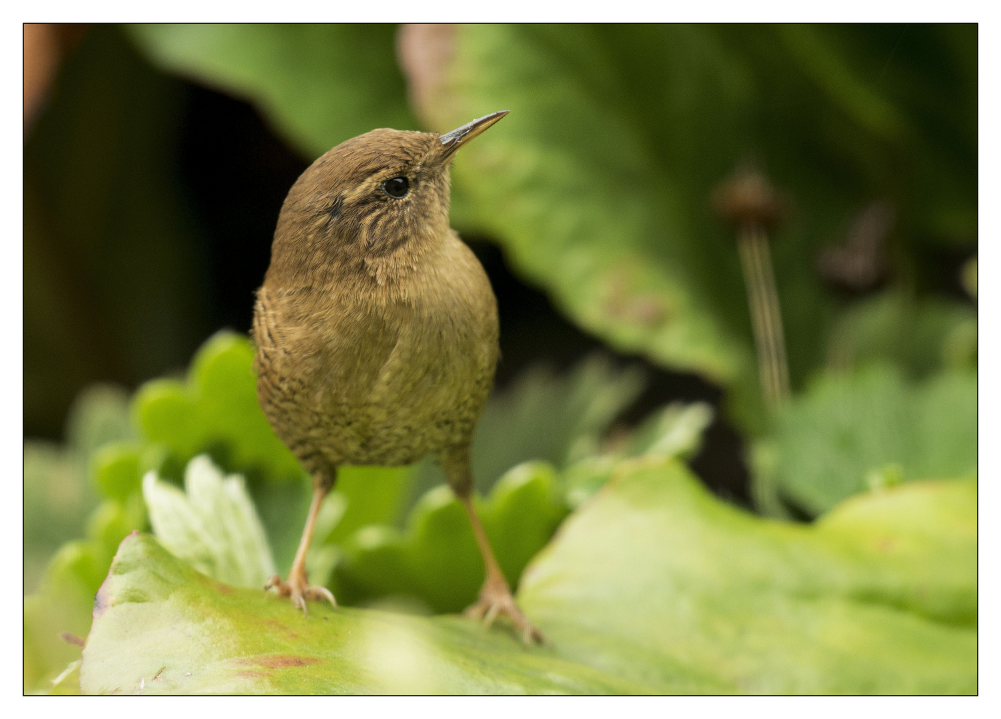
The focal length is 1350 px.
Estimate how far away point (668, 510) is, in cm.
22.3
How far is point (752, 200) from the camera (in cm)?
27.1
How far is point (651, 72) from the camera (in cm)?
28.3
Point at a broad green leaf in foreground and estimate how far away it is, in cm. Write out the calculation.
Pixel: (603, 608)
Edges: (86, 650), (975, 584)
Span in pixels = sqrt((975 - 86)^2 + (650 - 584)^2) = 891 px
Real span ≈ 14.0 cm
Distance from the camera = focal length * real span / span in pixels = 1350 * 14.0 / 891 = 21.2 cm
